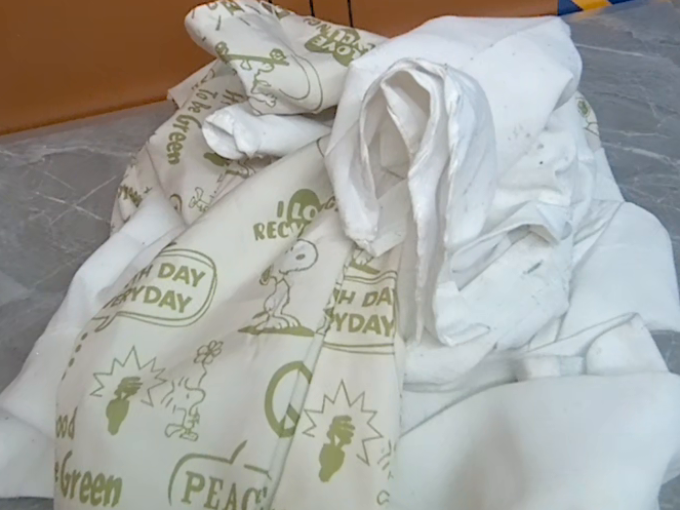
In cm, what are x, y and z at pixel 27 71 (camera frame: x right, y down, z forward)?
(-29.7, -16.4, 62.4)

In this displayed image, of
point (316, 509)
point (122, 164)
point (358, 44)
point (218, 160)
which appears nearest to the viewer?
point (316, 509)

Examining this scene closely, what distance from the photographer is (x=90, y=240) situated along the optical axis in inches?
20.16

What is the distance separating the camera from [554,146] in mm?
356

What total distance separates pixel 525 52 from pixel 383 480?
0.663 ft

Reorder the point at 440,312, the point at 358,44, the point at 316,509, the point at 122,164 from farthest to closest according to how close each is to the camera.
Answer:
the point at 122,164, the point at 358,44, the point at 440,312, the point at 316,509

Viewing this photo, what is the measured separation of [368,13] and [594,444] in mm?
469

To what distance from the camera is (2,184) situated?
57.6 centimetres

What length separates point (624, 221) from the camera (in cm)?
39.2

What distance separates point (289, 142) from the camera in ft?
1.185

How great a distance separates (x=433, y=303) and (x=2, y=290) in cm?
34.2

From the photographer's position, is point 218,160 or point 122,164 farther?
point 122,164

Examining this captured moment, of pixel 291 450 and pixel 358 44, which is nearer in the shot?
pixel 291 450

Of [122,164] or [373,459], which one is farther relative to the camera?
[122,164]

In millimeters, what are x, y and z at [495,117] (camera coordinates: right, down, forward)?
(75, -64, 337)

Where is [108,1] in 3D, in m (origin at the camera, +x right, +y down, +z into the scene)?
(-0.210, -0.214, 0.592)

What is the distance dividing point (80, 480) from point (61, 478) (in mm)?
14

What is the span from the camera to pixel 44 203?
1.807 feet

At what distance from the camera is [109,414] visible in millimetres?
297

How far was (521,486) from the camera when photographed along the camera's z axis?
0.271 m

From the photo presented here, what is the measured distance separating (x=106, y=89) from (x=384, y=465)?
496mm

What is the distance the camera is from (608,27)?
612 mm

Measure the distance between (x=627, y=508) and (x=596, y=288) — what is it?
0.121 meters
